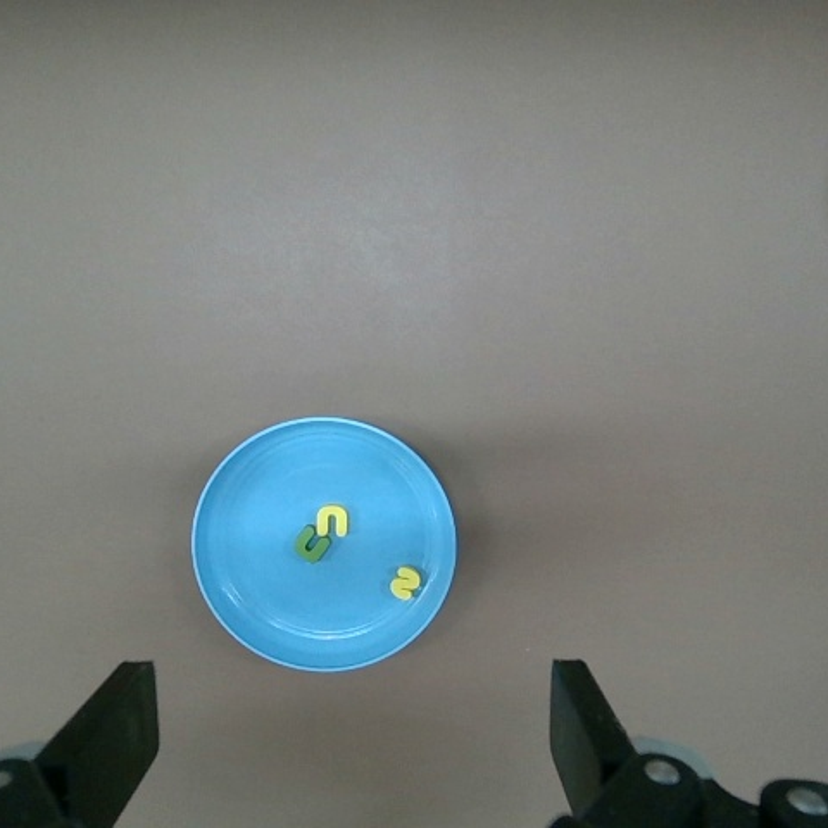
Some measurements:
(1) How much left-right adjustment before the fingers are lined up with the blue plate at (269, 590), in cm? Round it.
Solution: About 9 centimeters left, I think.
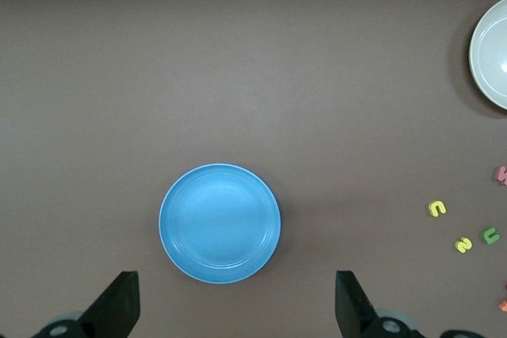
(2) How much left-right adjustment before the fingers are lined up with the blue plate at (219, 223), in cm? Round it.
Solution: About 6 centimeters left, I think.
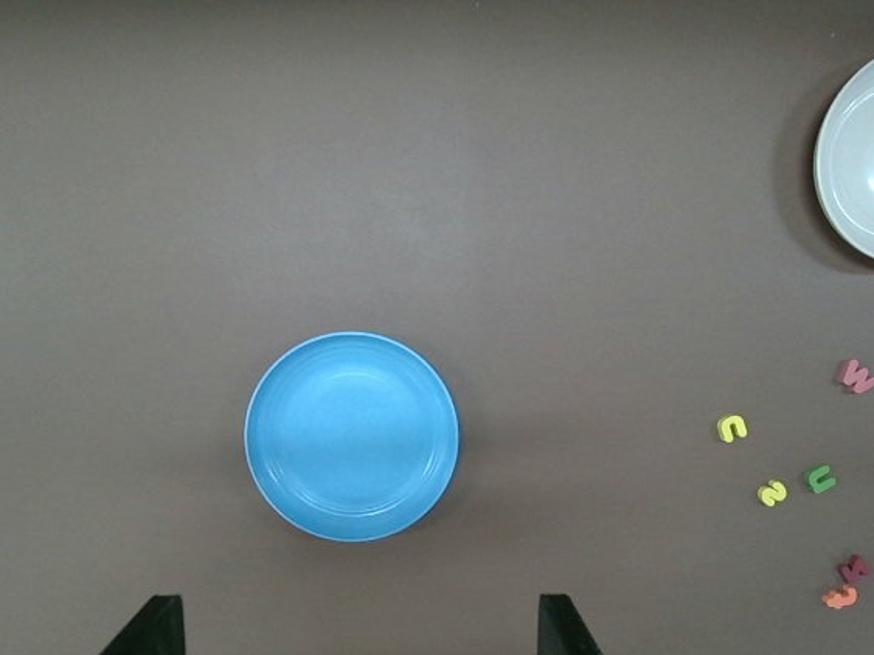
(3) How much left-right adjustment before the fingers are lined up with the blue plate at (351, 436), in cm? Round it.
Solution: About 4 centimeters left, I think.
